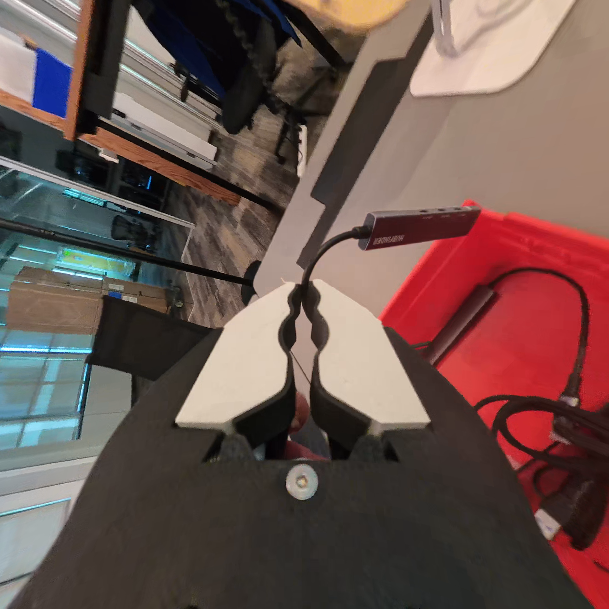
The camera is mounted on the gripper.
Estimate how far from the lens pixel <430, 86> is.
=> 36.6 cm
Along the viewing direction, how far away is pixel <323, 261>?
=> 49.0 cm
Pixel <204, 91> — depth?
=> 158.4 cm
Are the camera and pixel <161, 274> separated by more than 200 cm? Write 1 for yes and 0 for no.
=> 1
